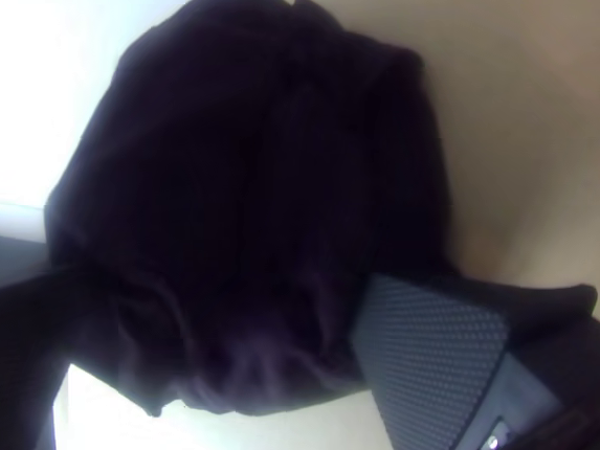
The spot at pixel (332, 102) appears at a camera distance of 11cm.
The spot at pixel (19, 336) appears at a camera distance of 6cm.
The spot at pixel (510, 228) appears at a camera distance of 11cm.
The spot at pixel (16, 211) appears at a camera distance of 87cm.
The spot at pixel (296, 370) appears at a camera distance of 11cm.
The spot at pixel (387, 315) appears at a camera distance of 8cm.
